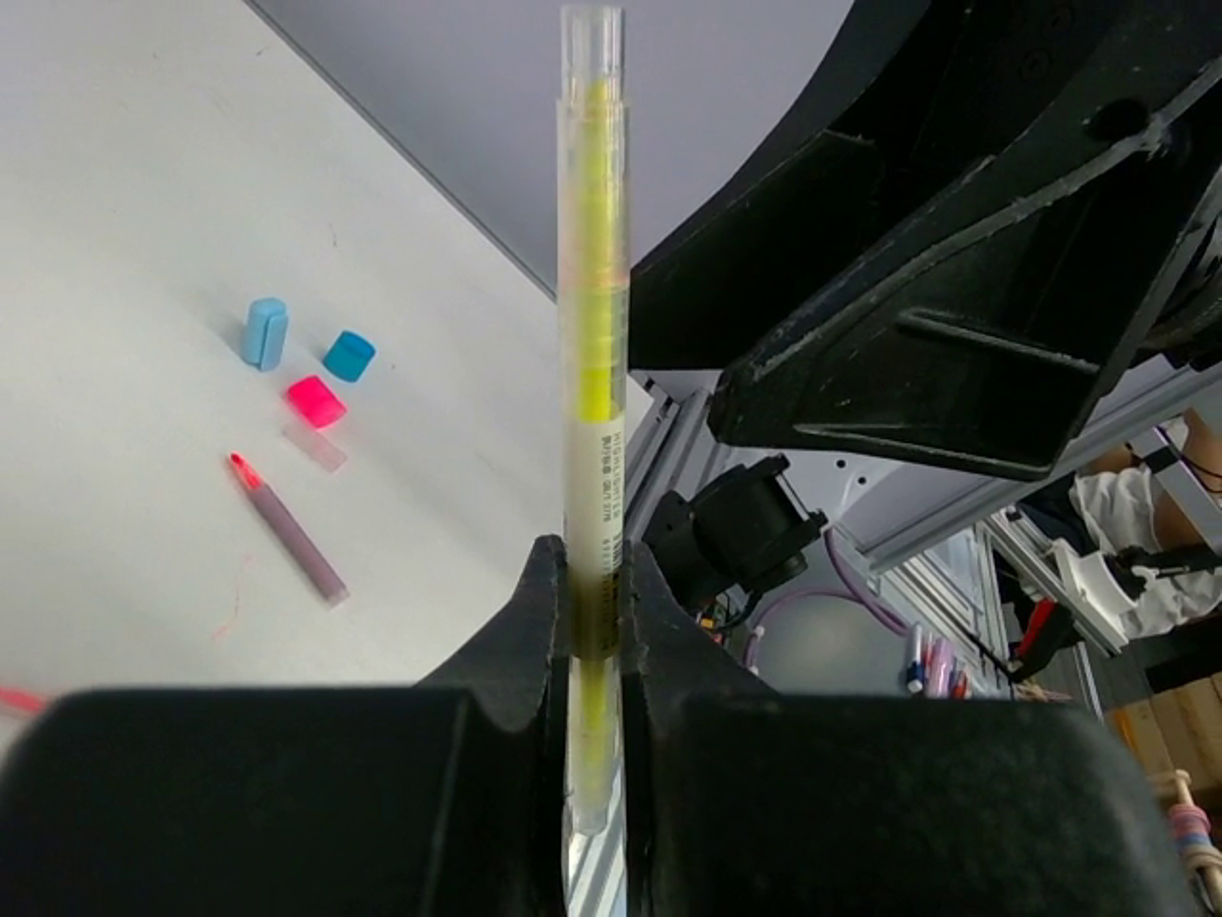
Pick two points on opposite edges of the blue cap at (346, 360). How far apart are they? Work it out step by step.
Real size ≈ 3.4 cm
Endpoints: (336, 376), (362, 336)
Apparent size = √((362 - 336)² + (376 - 336)²) = 48 px
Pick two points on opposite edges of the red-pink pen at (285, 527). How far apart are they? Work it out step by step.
Real size ≈ 10.6 cm
Endpoints: (230, 455), (341, 600)
Apparent size = √((341 - 230)² + (600 - 455)²) = 183 px
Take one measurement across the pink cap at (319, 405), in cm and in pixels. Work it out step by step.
Real size ≈ 3.5 cm
Endpoints: (296, 382), (335, 421)
Apparent size = √((335 - 296)² + (421 - 382)²) = 55 px
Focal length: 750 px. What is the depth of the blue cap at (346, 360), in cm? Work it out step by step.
Distance = focal length · real size / apparent size = 750 · 3.4 / 48 = 53.1 cm
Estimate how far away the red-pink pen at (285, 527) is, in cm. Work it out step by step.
Distance = focal length · real size / apparent size = 750 · 10.6 / 183 = 43.4 cm
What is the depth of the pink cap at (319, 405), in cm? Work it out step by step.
Distance = focal length · real size / apparent size = 750 · 3.5 / 55 = 47.7 cm
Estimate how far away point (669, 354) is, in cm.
14.6
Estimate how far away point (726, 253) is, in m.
0.14
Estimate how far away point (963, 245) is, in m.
0.12
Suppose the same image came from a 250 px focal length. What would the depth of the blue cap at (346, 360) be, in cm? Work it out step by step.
Distance = focal length · real size / apparent size = 250 · 3.4 / 48 = 17.7 cm
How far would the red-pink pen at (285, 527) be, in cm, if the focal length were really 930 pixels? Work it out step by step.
Distance = focal length · real size / apparent size = 930 · 10.6 / 183 = 53.9 cm
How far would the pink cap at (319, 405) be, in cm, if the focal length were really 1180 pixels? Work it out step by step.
Distance = focal length · real size / apparent size = 1180 · 3.5 / 55 = 75.1 cm
